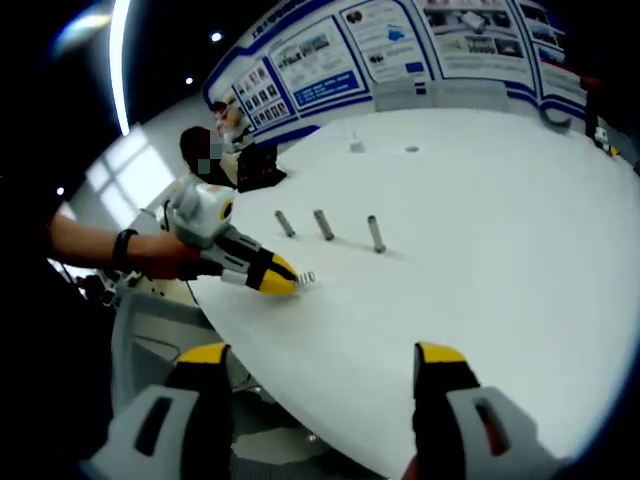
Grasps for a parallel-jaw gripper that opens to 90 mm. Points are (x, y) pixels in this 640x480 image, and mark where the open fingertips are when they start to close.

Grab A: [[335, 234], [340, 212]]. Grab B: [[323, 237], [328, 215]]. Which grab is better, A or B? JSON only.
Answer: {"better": "B", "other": "misses"}

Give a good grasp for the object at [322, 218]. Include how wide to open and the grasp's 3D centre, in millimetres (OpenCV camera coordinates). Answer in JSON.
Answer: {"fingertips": [[317, 232], [333, 219]], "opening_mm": 35, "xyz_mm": [3, -34, 334]}

